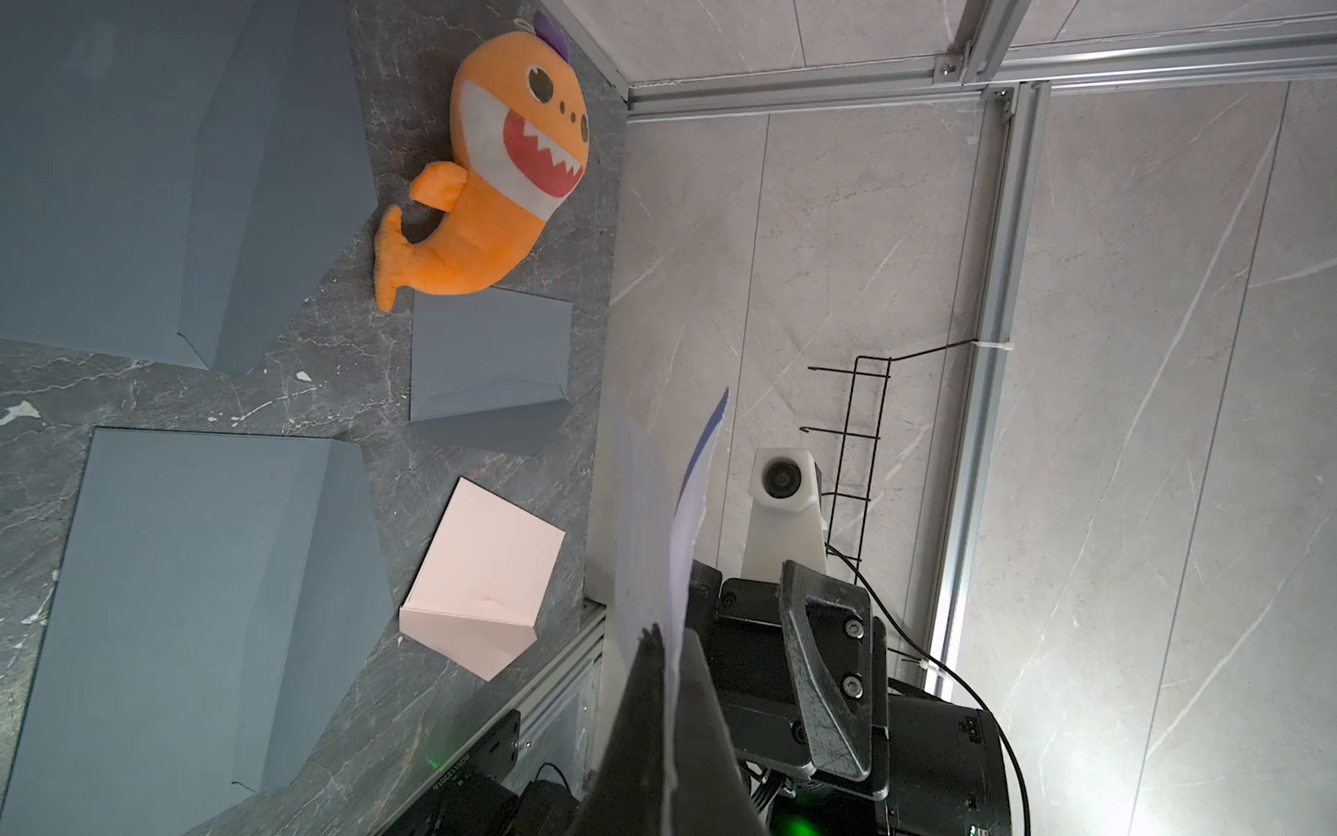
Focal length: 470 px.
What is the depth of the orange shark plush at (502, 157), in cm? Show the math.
Real size: about 21.6 cm
Edges: (433, 293), (563, 38)
Size in pixels = sqrt((563 - 433)^2 + (293 - 38)^2) = 286 px
Distance = focal length * real size / size in pixels = 470 * 21.6 / 286 = 35.5 cm
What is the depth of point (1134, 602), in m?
0.51
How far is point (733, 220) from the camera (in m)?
0.67
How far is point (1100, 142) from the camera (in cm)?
50.8
